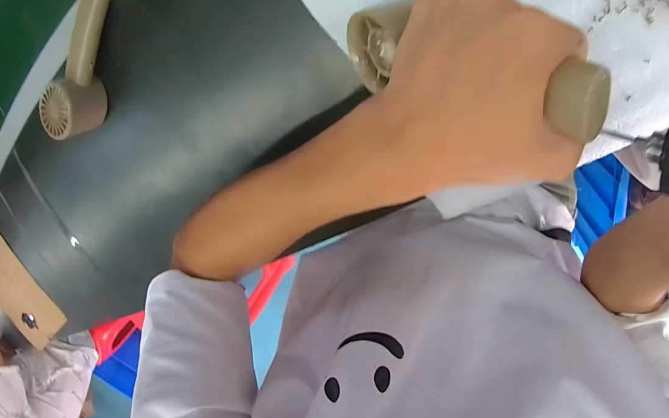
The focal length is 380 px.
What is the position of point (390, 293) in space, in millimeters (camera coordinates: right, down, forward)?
(39, 62, 270)

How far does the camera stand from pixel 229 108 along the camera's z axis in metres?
0.298

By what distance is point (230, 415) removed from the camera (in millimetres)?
186

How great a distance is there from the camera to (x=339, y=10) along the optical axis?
239 millimetres

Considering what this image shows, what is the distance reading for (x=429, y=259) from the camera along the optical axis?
29.1cm

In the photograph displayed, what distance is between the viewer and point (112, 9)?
10.73 inches

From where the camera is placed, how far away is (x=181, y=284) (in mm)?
253

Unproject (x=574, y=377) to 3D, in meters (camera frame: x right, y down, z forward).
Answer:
(0.147, 0.116, 0.191)

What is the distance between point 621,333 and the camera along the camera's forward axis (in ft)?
0.741

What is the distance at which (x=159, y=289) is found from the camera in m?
0.255

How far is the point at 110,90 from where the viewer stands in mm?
316
